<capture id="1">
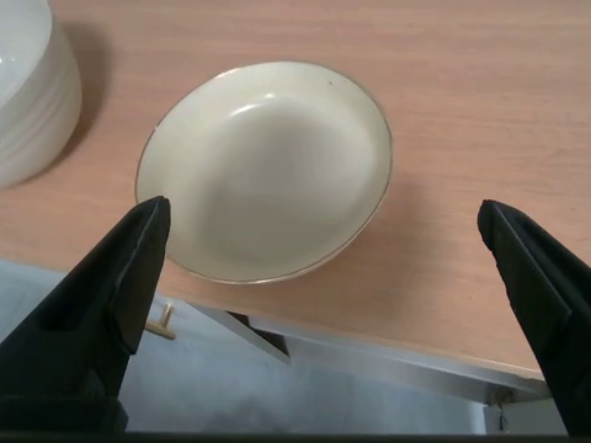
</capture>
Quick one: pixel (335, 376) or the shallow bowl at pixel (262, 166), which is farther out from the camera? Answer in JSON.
{"result": "pixel (335, 376)"}
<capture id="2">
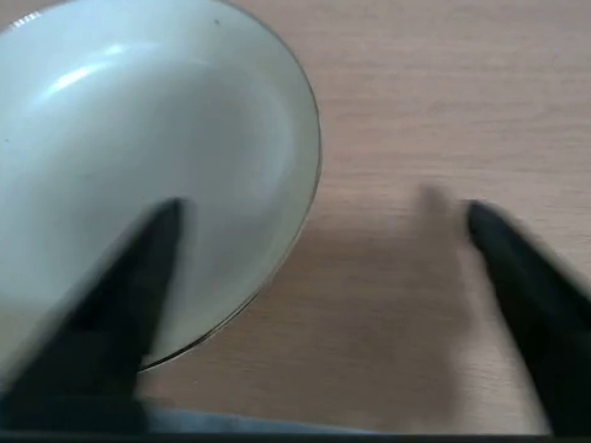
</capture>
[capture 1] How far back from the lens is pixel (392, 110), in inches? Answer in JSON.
{"result_in": 9.8}
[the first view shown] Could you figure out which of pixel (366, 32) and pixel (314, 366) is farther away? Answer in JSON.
{"result": "pixel (314, 366)"}
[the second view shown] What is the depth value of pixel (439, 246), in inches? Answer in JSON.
{"result_in": 5.5}
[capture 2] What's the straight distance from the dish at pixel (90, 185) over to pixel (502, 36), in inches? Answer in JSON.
{"result_in": 6.9}
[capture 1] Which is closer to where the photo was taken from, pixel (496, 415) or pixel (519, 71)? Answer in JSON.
{"result": "pixel (519, 71)"}
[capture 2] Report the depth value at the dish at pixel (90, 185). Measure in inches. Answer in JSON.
{"result_in": 6.3}
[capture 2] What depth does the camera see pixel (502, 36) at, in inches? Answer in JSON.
{"result_in": 6.4}
